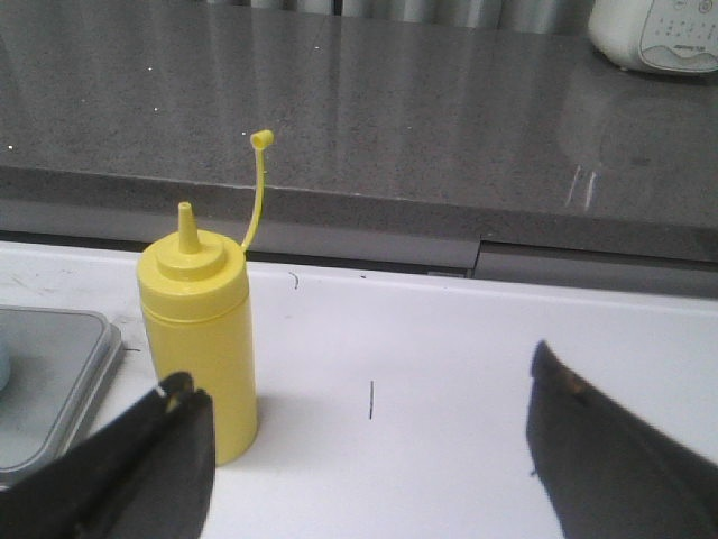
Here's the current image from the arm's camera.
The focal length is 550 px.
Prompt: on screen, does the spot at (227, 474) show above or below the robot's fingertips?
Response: In the image, the spot at (227, 474) is below the robot's fingertips.

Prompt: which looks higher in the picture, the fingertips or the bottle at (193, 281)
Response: In the picture, the bottle at (193, 281) appears higher than the fingertips.

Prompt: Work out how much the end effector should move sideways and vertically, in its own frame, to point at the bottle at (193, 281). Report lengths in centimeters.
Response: It's 9.3 cm left and 4.8 cm down.

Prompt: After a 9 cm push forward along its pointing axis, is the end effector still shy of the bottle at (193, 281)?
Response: Yes

